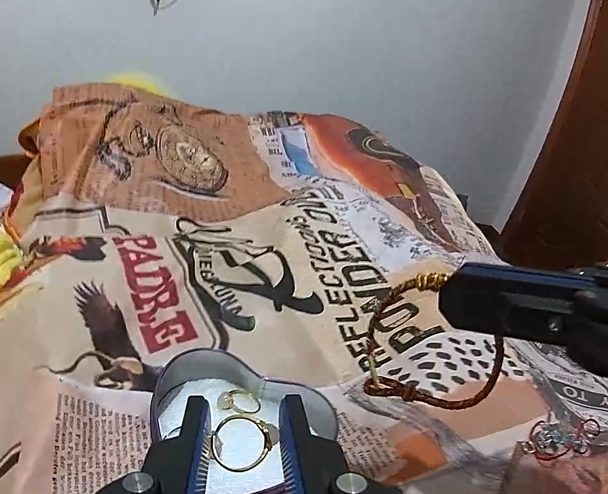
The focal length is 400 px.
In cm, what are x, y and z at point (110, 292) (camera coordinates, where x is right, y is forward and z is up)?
(-13.6, 25.3, -3.0)

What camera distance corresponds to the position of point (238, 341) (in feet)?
0.874

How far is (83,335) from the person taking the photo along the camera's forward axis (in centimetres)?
21.2

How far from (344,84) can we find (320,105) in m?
0.134

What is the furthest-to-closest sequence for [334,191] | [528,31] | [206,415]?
[528,31] → [334,191] → [206,415]

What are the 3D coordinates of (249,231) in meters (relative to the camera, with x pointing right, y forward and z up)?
(-0.063, 0.452, 0.019)

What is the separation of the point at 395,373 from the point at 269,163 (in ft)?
1.787

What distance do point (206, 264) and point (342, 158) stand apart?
1.748 ft

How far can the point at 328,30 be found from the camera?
135.8 centimetres

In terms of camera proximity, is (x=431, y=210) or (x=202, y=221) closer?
(x=202, y=221)

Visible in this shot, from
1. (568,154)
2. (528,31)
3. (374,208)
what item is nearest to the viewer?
(374,208)

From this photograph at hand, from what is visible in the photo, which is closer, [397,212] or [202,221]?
[202,221]

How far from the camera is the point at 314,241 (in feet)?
1.292

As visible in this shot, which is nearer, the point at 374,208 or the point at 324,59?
the point at 374,208

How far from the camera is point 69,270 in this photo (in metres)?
0.248

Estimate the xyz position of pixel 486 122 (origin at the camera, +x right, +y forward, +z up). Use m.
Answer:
(0.962, 1.842, 0.672)

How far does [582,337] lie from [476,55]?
193.8 cm

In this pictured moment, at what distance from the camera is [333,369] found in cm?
27.2

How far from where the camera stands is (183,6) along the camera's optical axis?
1.133 meters

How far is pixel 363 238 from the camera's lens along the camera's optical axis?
43.5 cm

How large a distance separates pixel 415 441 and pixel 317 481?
138 millimetres

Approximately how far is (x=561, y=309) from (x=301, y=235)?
307 mm

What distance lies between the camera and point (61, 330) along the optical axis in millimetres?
206
